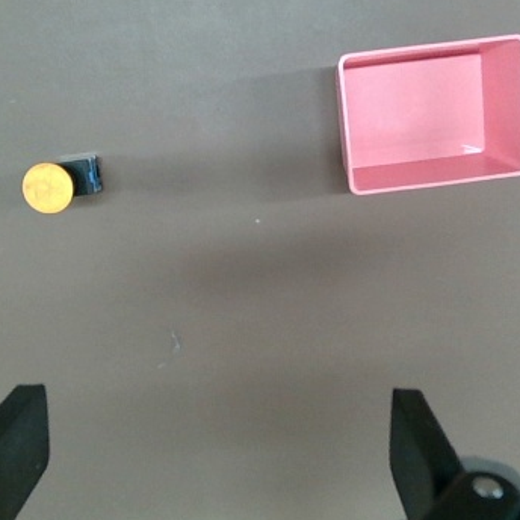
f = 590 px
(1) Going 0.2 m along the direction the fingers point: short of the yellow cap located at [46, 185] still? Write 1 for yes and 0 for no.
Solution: 1
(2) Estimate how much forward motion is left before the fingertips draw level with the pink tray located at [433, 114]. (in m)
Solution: 0.365 m
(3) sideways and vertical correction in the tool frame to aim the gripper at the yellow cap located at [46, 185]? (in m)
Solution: Left 0.152 m and up 0.032 m
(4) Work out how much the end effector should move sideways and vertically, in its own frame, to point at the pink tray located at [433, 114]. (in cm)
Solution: Right 16.4 cm and up 8.6 cm
